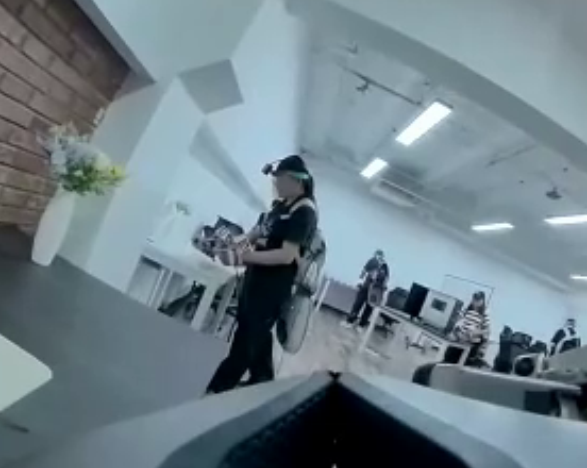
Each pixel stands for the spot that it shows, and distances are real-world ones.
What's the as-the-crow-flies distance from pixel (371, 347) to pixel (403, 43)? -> Approx. 431 centimeters
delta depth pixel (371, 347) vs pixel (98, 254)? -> Approx. 349 centimeters
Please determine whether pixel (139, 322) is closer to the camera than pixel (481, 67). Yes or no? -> Yes
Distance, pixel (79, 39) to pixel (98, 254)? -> Approx. 75 centimeters
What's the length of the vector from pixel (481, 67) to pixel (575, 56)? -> Approx. 71 centimeters
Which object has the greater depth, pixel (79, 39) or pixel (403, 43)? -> Pixel (403, 43)
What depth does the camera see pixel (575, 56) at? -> Approx. 123 centimeters
